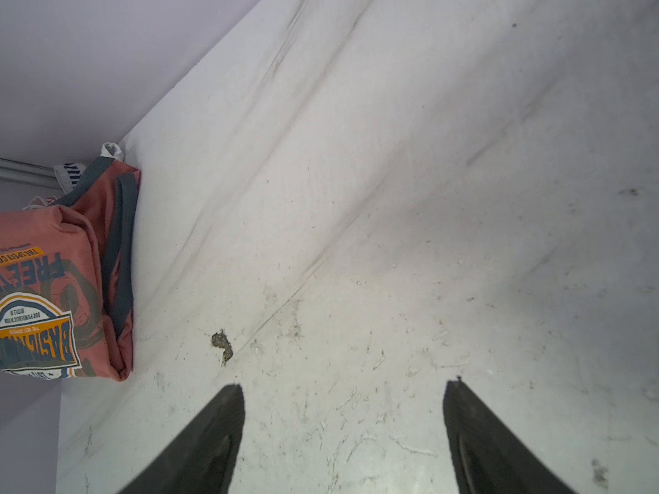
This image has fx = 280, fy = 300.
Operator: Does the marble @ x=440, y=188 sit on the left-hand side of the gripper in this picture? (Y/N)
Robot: N
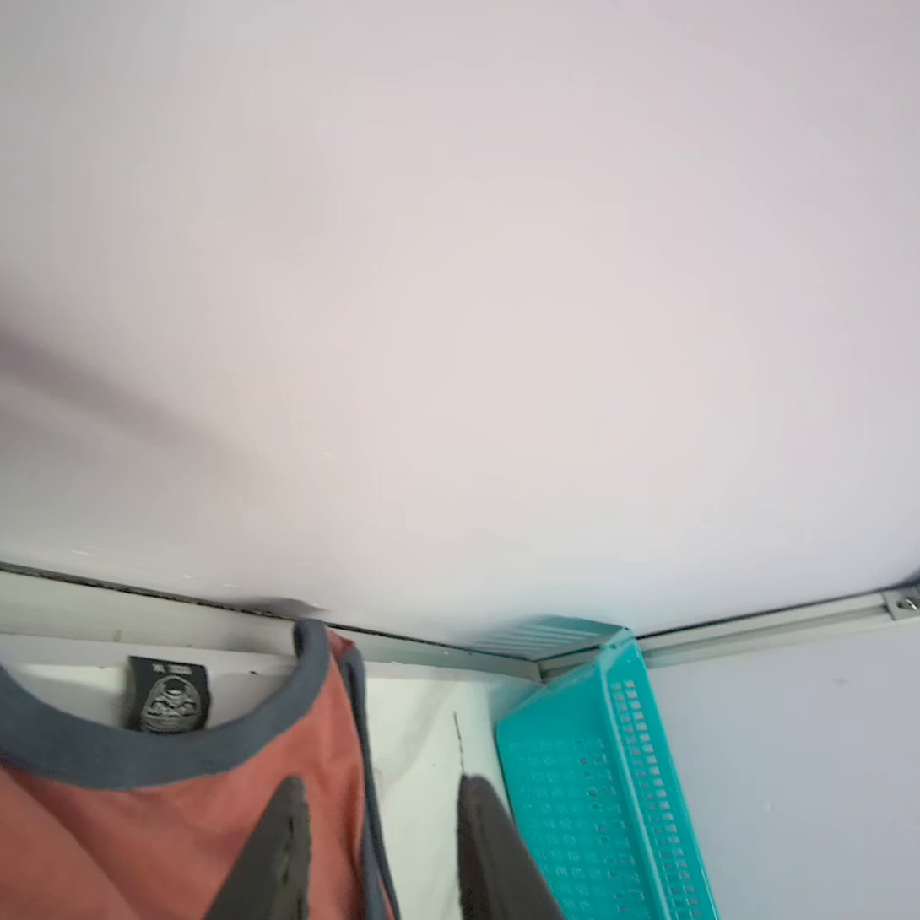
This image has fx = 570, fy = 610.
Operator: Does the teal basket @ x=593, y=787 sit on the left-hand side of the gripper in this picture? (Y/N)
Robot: N
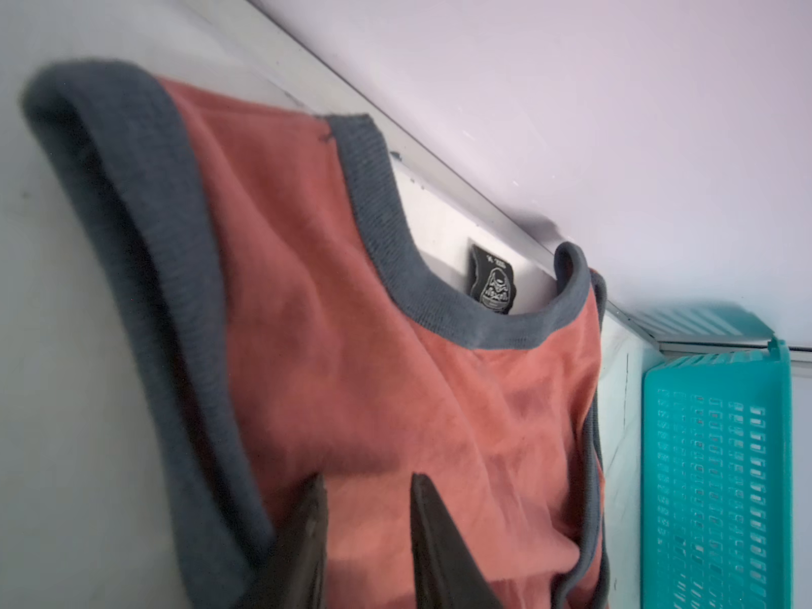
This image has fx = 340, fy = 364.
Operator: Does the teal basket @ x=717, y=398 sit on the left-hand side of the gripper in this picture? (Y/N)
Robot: N
